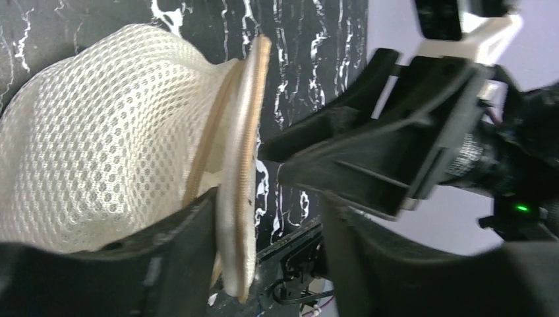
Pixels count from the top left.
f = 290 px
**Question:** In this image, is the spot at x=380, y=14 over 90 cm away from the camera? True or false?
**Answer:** False

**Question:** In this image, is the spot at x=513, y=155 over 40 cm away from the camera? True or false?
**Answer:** False

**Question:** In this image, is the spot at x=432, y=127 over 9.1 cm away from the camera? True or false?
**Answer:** True

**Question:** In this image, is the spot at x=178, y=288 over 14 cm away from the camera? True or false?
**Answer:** False

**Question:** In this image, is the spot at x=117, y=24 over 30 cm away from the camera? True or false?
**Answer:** False

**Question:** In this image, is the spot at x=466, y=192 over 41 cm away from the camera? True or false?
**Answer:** True

